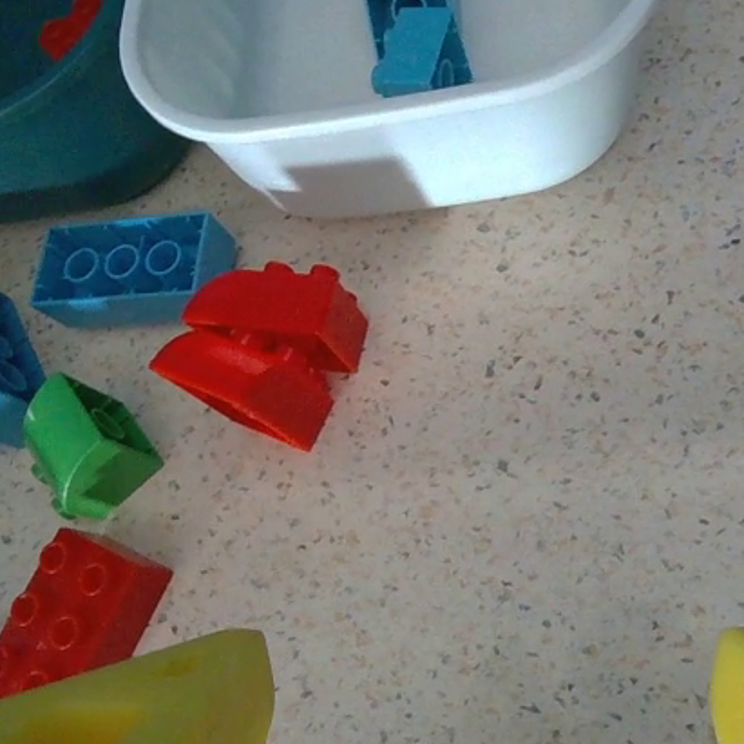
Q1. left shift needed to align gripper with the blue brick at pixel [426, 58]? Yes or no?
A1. Yes

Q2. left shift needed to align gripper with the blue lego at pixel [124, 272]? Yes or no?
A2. Yes

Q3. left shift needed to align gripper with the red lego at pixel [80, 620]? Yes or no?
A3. Yes

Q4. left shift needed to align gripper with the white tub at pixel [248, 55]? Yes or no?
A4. Yes

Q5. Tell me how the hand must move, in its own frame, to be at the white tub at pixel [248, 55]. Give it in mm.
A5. Left 91mm, up 72mm, forward 235mm

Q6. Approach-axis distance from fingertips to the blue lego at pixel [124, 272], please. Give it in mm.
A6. 174mm

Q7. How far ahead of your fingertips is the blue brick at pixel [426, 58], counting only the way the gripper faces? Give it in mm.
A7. 186mm

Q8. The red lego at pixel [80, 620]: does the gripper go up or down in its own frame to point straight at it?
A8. Down

